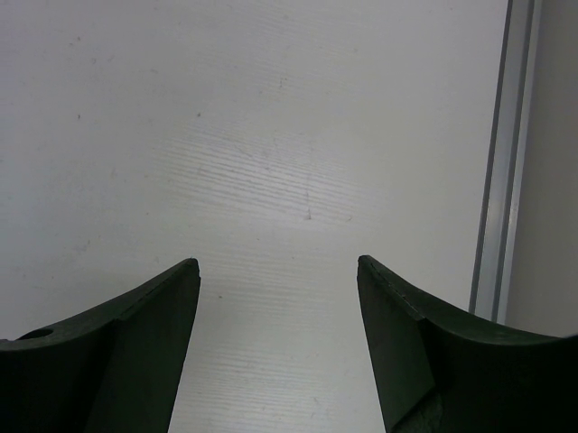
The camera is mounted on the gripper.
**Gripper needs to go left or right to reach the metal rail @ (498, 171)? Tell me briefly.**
Easy: right.

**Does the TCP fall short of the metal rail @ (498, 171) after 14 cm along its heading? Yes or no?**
yes

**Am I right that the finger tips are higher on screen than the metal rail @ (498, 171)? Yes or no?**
No.

